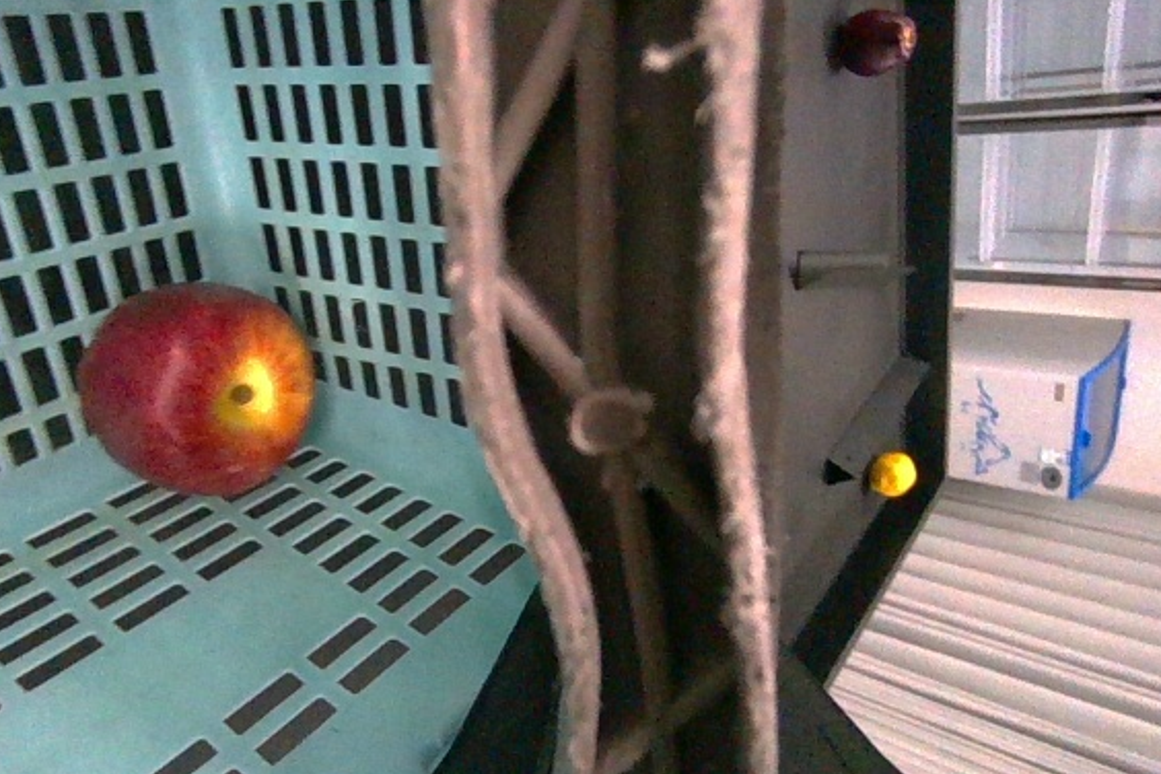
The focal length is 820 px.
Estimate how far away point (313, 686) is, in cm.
22.9
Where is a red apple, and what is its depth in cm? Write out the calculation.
Location: (194, 373)
Endpoints: (98, 335), (299, 436)
Size in the image = √((299 − 98)² + (436 − 335)²) = 225 px
True size ≈ 7.3 cm
Distance = focal length × true size / size in the image = 820 × 7.3 / 225 = 26.6 cm
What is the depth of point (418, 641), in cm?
24.4
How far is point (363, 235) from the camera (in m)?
0.293
